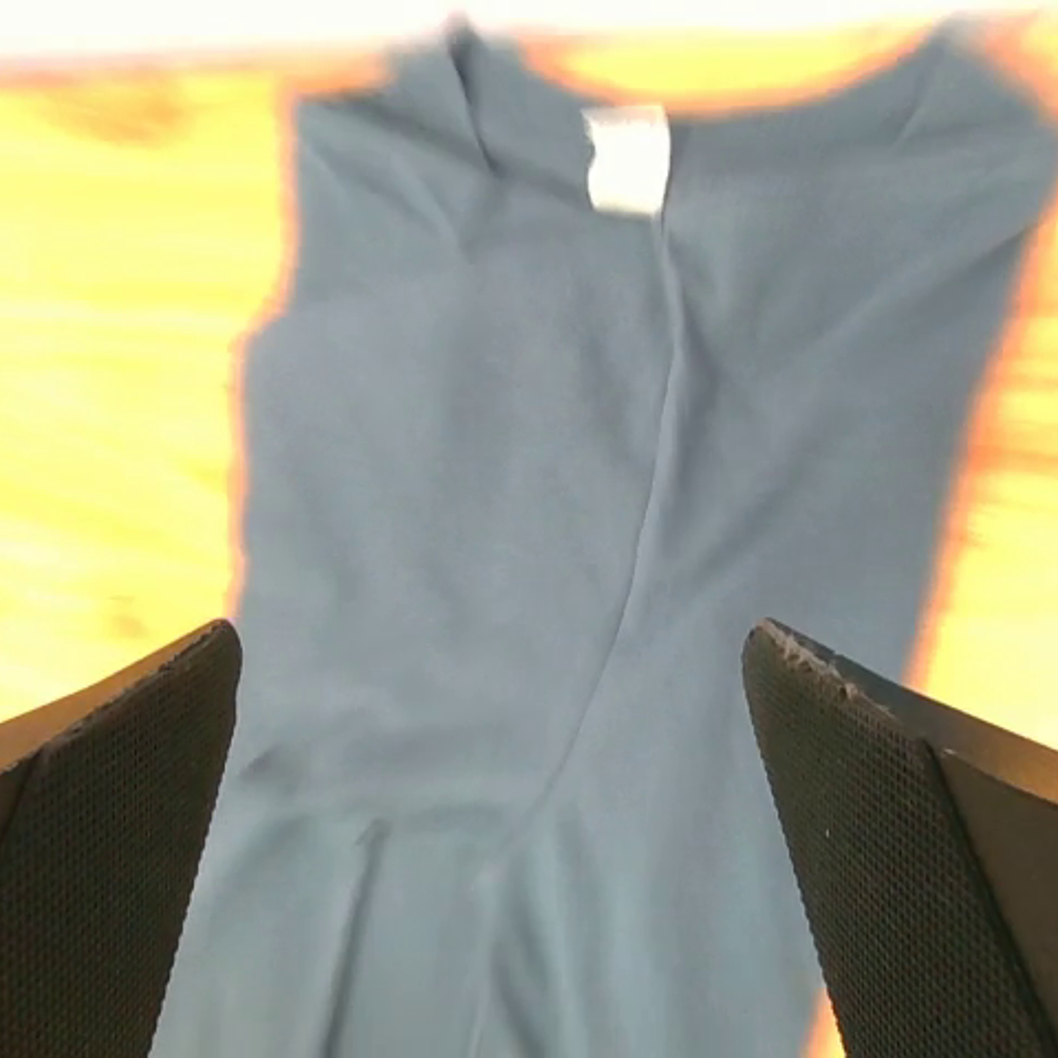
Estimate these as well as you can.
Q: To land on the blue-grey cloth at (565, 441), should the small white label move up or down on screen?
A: down
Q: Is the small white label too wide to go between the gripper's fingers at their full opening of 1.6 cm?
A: yes
